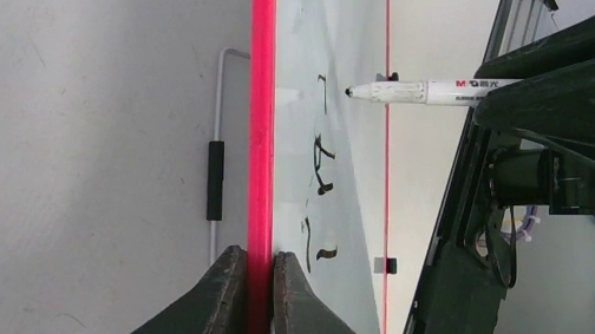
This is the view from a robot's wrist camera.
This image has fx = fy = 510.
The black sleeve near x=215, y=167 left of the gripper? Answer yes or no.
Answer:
Yes
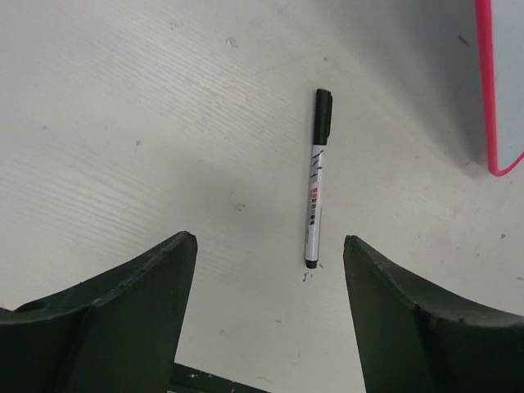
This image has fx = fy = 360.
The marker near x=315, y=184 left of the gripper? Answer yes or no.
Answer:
No
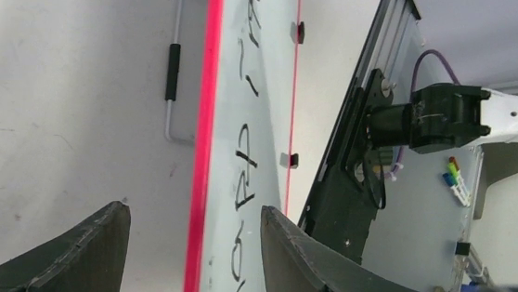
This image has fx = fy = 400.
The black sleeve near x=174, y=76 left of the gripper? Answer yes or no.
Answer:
Yes
